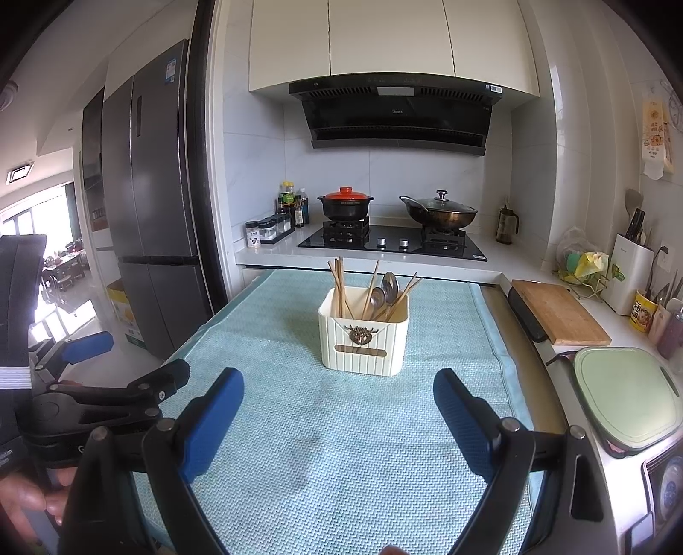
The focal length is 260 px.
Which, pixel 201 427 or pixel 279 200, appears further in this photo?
pixel 279 200

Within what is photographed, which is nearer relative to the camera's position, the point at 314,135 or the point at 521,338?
the point at 521,338

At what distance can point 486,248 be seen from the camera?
103.3cm

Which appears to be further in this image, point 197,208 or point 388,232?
point 388,232

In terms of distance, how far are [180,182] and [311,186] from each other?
0.742m

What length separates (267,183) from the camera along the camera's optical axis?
1.209m

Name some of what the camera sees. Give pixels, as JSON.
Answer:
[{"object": "window", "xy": [25, 222]}]

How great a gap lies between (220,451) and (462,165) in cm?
149.8

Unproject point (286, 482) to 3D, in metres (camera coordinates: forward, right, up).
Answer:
(0.298, -0.073, -0.265)

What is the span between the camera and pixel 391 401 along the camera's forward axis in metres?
0.431

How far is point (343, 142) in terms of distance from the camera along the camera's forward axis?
117.2 centimetres

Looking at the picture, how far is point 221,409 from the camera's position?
3.67 inches

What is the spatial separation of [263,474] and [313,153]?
1.454 metres

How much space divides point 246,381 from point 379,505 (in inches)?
13.46

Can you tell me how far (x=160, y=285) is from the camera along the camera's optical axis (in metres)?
1.180

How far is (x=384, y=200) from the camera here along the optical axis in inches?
52.89

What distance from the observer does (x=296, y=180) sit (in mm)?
1401

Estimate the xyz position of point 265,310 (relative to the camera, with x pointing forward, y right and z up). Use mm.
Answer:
(732, -207, -42)
